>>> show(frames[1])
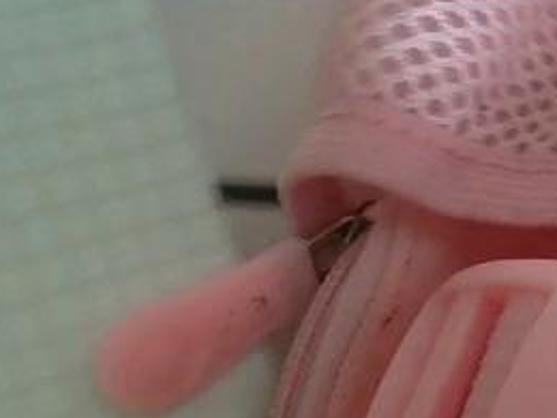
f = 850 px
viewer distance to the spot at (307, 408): 112 millimeters
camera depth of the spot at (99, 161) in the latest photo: 126 millimeters
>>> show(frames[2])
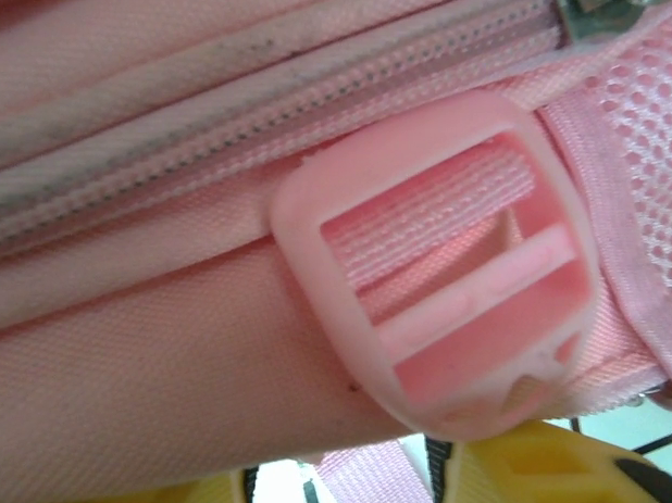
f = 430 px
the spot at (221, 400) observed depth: 66 millimeters
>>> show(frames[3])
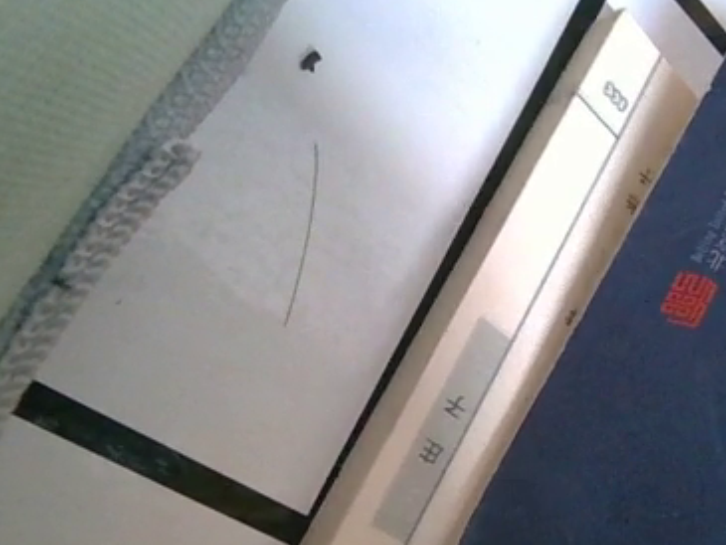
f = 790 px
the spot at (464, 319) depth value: 106 millimeters
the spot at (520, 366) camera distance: 109 millimeters
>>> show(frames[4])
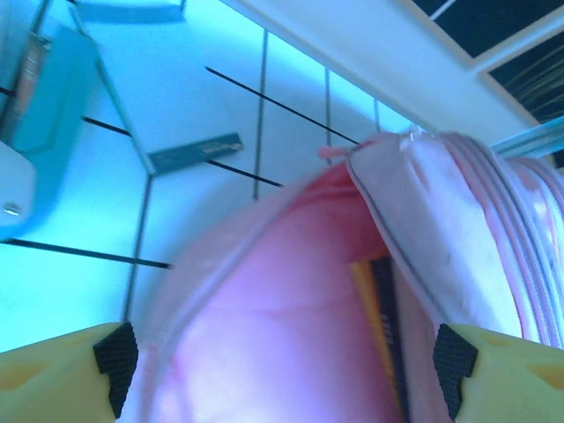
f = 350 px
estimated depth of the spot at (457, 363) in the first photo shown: 97 millimeters
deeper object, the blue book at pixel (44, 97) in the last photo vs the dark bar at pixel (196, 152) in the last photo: The dark bar
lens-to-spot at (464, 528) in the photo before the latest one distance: 104 millimeters
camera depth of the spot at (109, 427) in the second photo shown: 61 millimeters
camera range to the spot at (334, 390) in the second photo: 71 millimeters
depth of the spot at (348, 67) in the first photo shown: 117 millimeters
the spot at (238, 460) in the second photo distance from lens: 62 millimeters
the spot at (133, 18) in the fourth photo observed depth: 294 millimeters
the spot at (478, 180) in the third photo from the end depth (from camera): 71 millimeters
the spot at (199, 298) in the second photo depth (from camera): 71 millimeters
